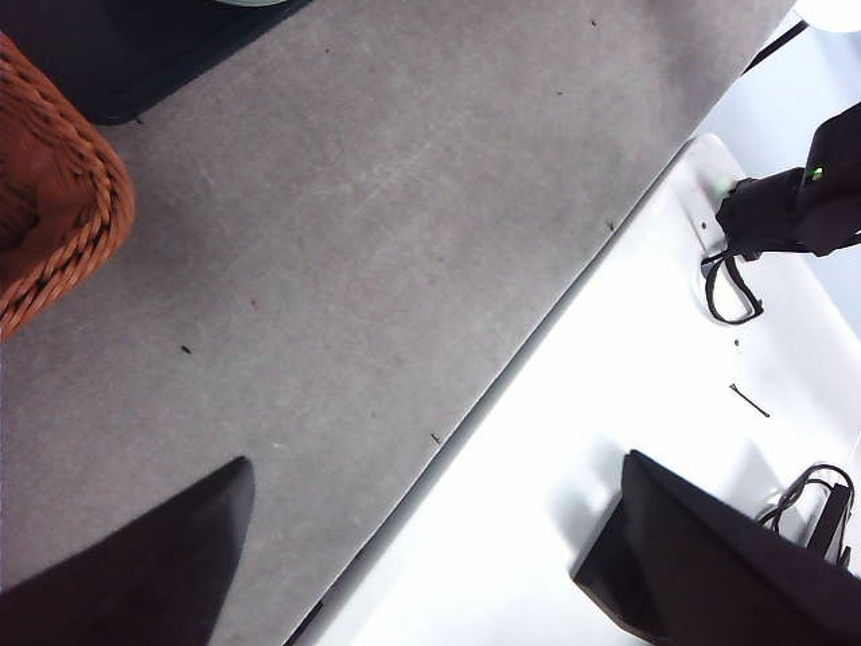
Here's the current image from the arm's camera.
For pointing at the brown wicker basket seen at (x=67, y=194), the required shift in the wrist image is up.
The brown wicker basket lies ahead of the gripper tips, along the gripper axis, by 6.3 inches.
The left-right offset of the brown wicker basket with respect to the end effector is 6.3 inches to the left.
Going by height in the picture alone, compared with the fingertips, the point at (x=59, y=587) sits lower.
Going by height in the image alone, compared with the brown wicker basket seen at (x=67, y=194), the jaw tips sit lower.
